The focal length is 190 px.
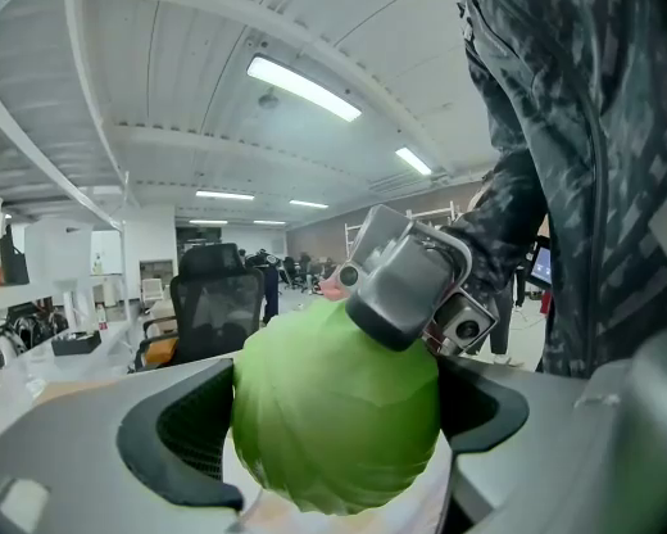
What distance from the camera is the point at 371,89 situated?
4.799 feet

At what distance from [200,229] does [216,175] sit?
1938 millimetres

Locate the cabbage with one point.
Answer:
[337, 416]

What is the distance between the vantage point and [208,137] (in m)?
2.090

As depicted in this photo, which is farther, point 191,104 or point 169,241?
point 169,241

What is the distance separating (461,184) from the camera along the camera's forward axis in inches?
139.41

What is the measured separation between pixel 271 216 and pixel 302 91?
153.92 inches

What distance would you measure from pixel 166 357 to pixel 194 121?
2611 mm

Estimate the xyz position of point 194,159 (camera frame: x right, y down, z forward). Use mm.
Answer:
(-2343, -1794, 2547)

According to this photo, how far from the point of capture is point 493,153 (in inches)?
108.86

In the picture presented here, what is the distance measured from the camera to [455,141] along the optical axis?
8.486ft

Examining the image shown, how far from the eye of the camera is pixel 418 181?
3900mm

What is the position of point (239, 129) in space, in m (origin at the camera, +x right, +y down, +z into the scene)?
(-1.261, -1.851, 2.081)

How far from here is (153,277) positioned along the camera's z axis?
3693 mm

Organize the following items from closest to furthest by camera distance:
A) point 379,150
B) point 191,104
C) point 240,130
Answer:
point 191,104 < point 240,130 < point 379,150

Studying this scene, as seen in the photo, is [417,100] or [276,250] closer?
[417,100]

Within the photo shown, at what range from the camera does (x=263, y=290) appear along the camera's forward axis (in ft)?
3.065

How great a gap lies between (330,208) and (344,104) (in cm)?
365.9
